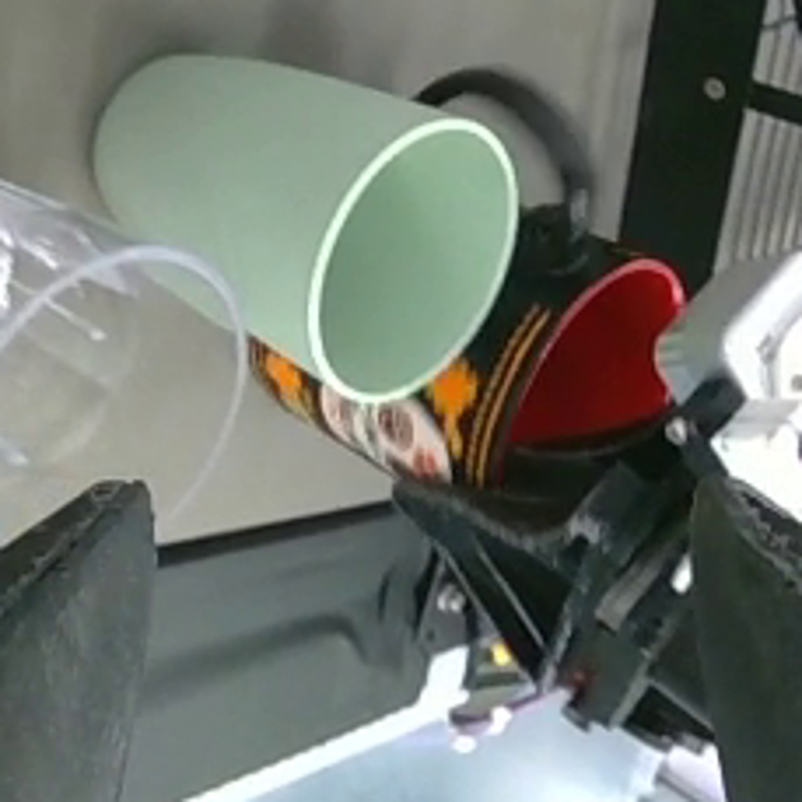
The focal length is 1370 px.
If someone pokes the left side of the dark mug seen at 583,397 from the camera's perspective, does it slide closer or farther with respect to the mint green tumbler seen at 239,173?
farther
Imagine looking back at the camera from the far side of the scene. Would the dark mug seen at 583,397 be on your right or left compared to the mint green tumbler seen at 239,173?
left
